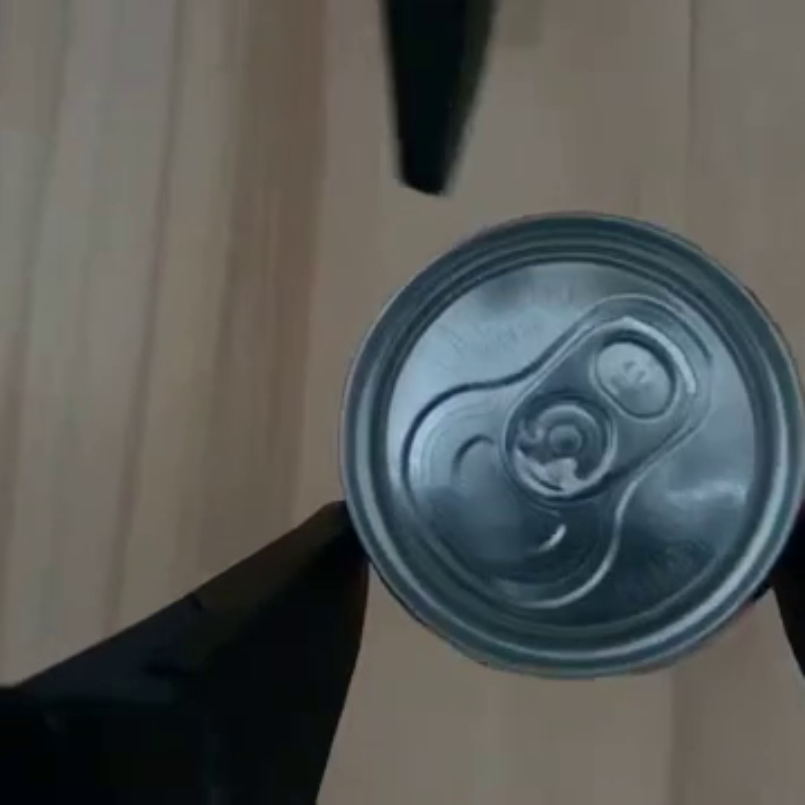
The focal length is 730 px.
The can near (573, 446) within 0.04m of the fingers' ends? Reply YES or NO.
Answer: YES
